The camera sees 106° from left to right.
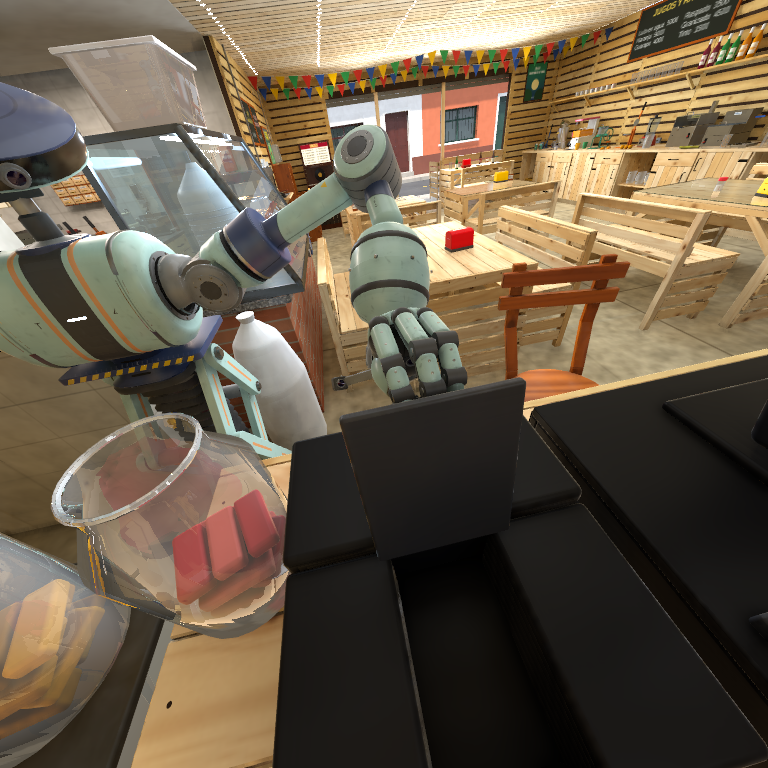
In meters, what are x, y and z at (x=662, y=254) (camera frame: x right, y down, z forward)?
(2.133, -0.992, 2.179)

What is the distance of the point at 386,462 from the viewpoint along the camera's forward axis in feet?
0.627

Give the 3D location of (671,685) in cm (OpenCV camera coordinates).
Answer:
(19.0, 19.9, 18.8)

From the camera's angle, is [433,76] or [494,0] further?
[433,76]

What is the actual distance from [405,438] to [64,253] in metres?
0.648

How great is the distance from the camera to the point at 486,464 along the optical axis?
208 mm

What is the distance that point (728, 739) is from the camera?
0.557ft

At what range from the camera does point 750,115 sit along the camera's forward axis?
3.488 meters

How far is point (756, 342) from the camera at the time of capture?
2067 mm

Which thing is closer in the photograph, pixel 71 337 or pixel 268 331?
pixel 71 337

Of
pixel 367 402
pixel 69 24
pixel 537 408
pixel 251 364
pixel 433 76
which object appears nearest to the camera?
pixel 537 408

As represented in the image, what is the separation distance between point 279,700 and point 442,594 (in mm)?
177

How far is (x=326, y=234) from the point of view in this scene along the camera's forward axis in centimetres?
648.8

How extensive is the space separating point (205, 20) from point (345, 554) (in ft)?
15.953

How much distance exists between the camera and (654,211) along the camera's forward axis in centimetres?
211.2

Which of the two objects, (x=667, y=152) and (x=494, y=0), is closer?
(x=494, y=0)

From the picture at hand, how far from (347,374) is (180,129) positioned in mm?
1422

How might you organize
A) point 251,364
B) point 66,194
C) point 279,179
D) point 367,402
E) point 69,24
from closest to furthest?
1. point 251,364
2. point 367,402
3. point 69,24
4. point 66,194
5. point 279,179

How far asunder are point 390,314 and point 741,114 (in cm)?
647.3

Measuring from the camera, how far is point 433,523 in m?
0.232

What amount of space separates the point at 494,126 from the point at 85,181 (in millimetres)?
15239

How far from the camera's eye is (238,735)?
29.3cm

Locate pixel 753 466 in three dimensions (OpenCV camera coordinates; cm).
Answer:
(39.3, 8.8, 30.3)
